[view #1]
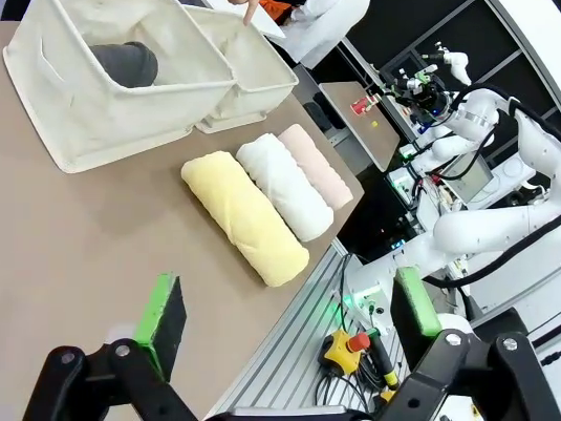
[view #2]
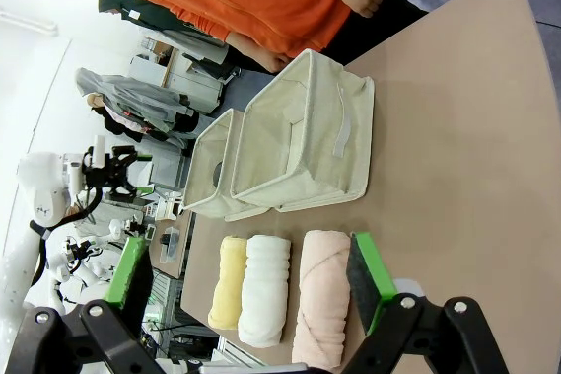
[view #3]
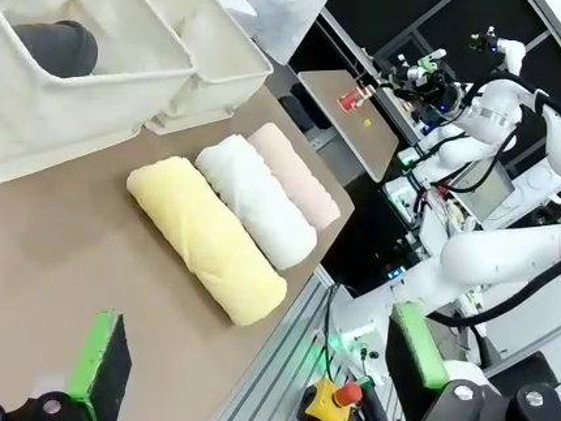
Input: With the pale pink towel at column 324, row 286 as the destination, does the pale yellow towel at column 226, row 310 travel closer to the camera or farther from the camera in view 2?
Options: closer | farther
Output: closer
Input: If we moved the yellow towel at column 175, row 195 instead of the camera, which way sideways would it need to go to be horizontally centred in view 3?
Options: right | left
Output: right
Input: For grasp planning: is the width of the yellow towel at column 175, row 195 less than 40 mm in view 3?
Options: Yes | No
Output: No
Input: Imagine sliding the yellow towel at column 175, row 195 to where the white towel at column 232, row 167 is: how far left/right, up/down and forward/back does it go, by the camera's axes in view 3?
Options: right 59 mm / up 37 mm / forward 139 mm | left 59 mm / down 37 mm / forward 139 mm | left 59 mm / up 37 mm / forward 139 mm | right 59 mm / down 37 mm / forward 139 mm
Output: right 59 mm / up 37 mm / forward 139 mm
